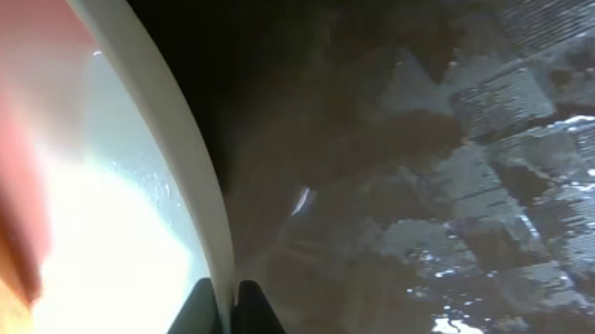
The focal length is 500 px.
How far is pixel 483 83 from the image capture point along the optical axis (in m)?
0.080

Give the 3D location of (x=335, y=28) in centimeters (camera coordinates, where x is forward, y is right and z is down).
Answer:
(8.1, 0.6, -2.3)

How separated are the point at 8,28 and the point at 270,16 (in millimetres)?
51

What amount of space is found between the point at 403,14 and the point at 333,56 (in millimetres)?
13

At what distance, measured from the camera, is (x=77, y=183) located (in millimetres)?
102

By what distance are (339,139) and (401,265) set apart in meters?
0.033

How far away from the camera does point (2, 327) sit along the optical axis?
12.2 centimetres

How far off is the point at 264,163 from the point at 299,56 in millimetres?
27

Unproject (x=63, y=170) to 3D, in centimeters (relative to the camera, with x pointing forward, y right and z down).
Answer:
(10.2, -5.0, 0.1)

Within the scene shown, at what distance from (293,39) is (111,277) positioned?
0.227 feet

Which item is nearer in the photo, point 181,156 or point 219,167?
point 181,156

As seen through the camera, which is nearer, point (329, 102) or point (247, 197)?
point (329, 102)

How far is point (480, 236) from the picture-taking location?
100 mm

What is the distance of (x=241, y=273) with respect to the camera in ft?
0.426

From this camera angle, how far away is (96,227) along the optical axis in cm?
10.7

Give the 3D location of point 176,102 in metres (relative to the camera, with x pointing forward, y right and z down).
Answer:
(0.088, -0.022, -0.012)

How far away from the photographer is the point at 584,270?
0.097 m

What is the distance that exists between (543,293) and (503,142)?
36 mm

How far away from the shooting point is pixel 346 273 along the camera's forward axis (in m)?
0.118

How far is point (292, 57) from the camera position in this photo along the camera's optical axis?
87 millimetres
